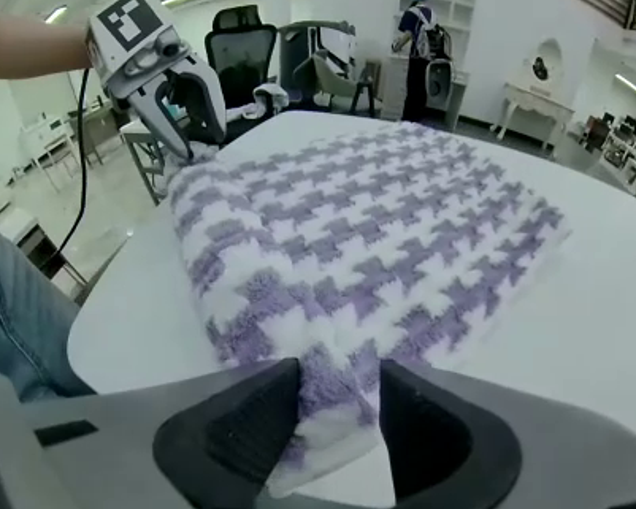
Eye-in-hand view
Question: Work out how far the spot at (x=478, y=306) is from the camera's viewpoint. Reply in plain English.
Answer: 17.4 centimeters, roughly.

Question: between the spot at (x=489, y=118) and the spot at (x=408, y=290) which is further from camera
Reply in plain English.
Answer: The spot at (x=489, y=118) is further.

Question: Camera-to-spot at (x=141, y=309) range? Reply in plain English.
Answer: Its depth is about 18.8 centimeters.

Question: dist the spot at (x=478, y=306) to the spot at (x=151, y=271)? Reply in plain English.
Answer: The distance is about 30.4 centimeters.

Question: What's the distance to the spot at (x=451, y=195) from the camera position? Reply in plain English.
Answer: 27.1 centimeters.

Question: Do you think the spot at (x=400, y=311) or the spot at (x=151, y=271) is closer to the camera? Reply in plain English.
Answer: That's the spot at (x=400, y=311).

